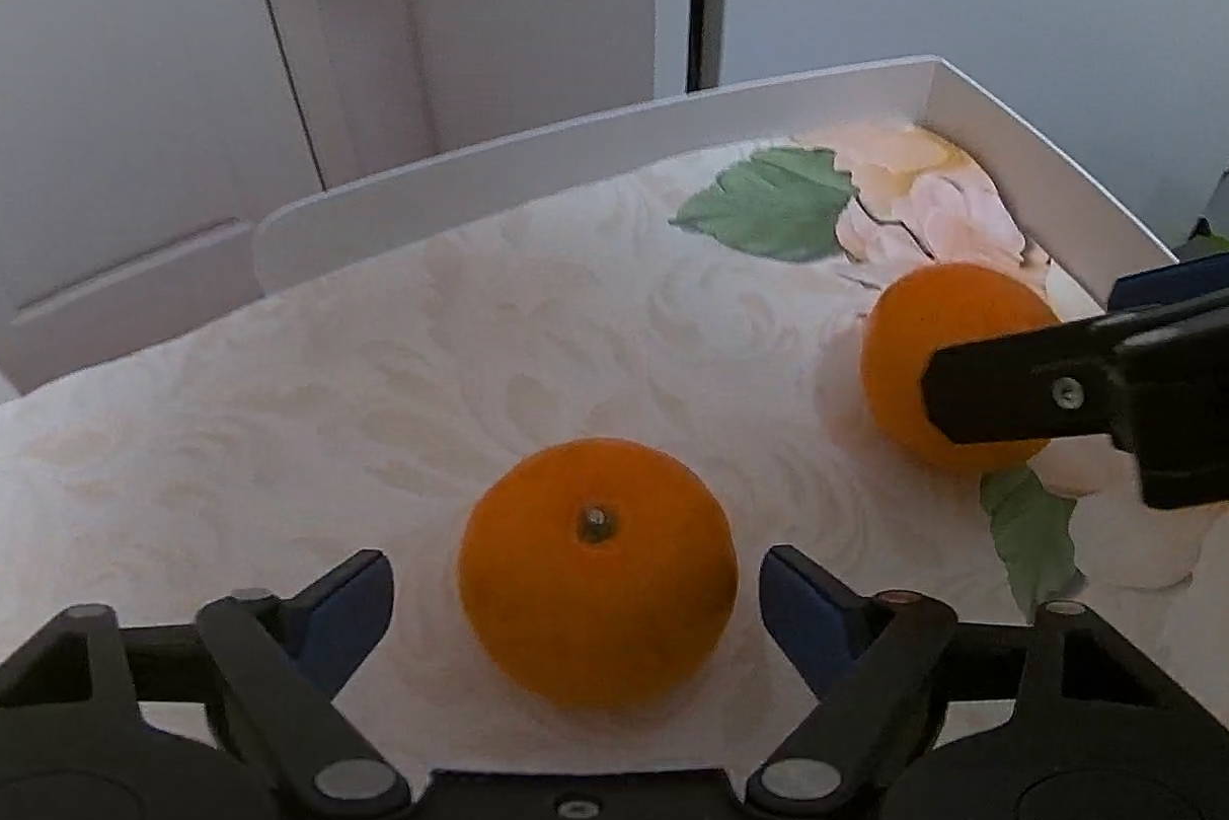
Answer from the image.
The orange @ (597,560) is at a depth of 0.138 m.
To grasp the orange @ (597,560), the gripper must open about 0.055 m.
